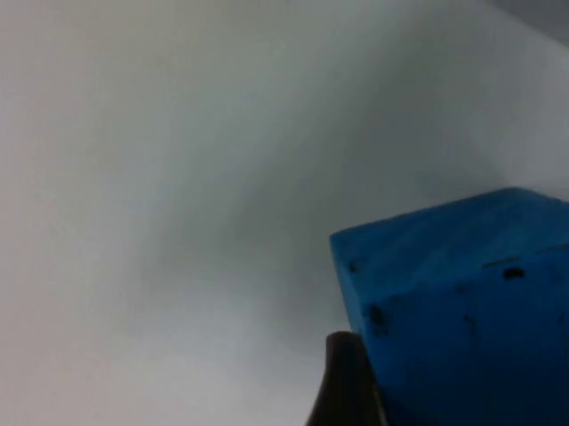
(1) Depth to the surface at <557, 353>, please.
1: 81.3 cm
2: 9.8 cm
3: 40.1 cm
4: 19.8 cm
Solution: 2
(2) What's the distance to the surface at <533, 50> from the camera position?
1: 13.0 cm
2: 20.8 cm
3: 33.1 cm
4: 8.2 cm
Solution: 1
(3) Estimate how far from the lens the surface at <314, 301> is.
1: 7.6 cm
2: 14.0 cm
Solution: 2
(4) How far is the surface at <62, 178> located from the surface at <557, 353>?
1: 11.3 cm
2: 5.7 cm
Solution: 1
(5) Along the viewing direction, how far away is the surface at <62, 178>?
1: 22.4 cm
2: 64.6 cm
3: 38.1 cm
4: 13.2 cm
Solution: 4
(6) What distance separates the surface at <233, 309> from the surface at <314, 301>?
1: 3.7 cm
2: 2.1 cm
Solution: 2
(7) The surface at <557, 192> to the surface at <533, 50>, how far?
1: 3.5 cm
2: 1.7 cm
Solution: 1
